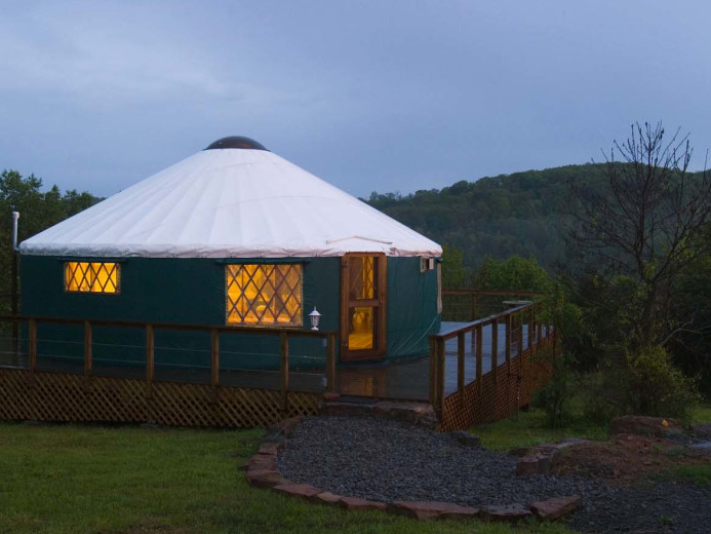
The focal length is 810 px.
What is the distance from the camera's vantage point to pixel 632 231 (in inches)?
273

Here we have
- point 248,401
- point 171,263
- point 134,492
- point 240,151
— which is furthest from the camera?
point 240,151

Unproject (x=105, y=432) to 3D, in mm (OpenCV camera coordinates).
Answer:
(-1977, 1308, 6391)

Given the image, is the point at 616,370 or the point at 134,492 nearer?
the point at 134,492

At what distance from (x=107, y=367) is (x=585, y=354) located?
8204 mm

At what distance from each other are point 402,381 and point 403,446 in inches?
84.3

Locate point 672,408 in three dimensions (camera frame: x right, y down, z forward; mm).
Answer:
(2533, 1127, 6541)

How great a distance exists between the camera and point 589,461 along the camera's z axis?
4.23 m

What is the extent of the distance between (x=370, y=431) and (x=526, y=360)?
4225 mm

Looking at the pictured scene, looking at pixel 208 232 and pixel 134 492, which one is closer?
pixel 134 492

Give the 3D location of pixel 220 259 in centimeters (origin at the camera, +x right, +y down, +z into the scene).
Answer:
(-127, -7, 762)

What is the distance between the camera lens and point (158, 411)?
6.76 metres

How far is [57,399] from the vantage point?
7155mm

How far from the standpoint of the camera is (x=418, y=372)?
782 centimetres

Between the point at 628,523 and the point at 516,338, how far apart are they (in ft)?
20.9

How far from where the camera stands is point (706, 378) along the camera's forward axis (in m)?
12.6

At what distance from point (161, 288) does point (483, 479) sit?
14.6ft

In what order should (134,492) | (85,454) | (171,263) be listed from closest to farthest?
(134,492)
(85,454)
(171,263)

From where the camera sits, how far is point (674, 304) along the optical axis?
397 inches

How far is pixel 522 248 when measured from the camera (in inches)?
1430

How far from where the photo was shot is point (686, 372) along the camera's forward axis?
42.0 ft

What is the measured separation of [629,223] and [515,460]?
322 centimetres

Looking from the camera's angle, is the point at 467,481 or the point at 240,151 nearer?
the point at 467,481
